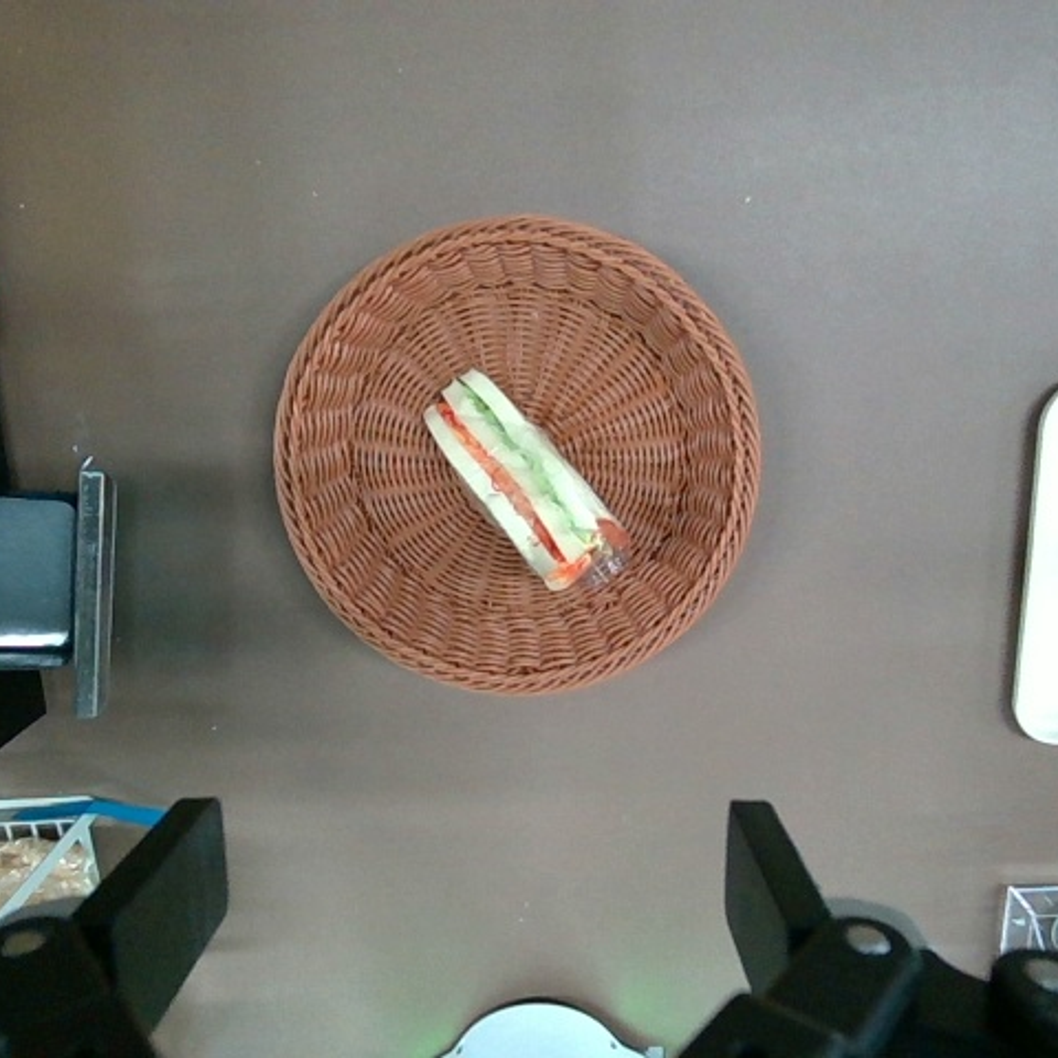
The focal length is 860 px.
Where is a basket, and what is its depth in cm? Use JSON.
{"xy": [366, 333], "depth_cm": 51.7}
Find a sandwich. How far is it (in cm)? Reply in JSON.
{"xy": [525, 481], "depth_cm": 48.5}
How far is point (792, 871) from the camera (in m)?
0.12
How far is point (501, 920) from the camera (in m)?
0.68
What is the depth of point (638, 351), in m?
0.54
